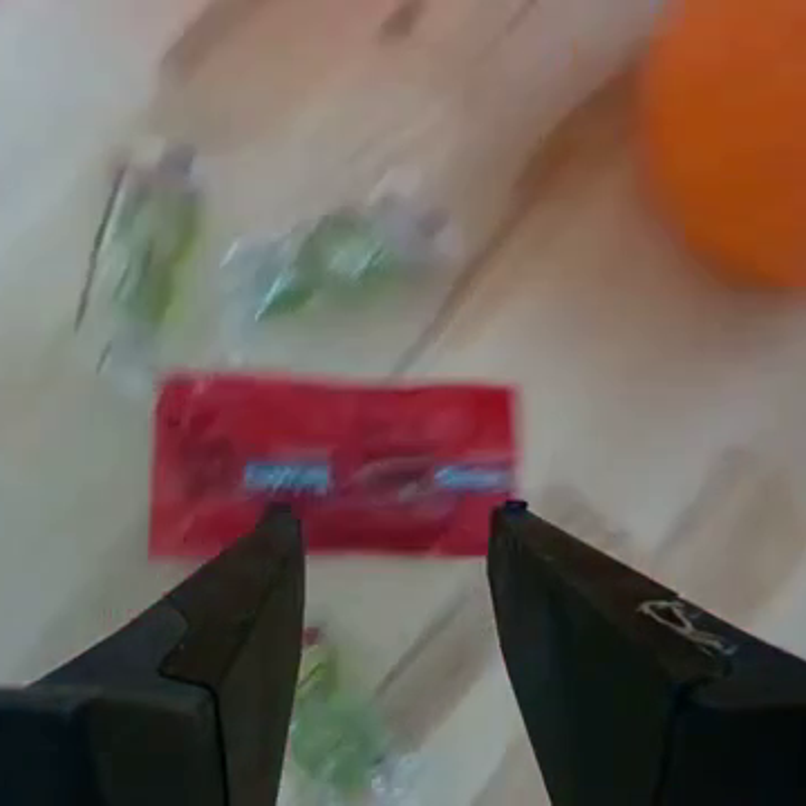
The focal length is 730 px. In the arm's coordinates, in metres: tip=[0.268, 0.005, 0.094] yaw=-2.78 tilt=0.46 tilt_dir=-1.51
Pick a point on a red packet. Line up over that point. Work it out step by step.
Red packet: at (332, 466)
Going straight down, the gripper lands at: (314, 506)
Error right in the picture ~ 0.006 m
Error up in the picture ~ 0.012 m
Picture right, in the arm's axes = (cos(yaw), sin(yaw)) = (cos(-2.78), sin(-2.78)) = (-0.935, -0.354)
Picture up, in the arm's axes = (-sin(yaw), cos(yaw)) = (0.354, -0.935)
Move = error right * picture right + error up * picture up = 0.006 * (-0.935, -0.354) + 0.012 * (0.354, -0.935) = (-0.001, -0.013) m
Target = tip + move = (0.268, 0.005) + (-0.001, -0.013) = (0.267, -0.008) m
Distance to move = sqrt((-0.001)**2 + (-0.013)**2) = 0.013 m
Lined up to begin with (within 0.02 m)? 0.013 < 0.02, so yes
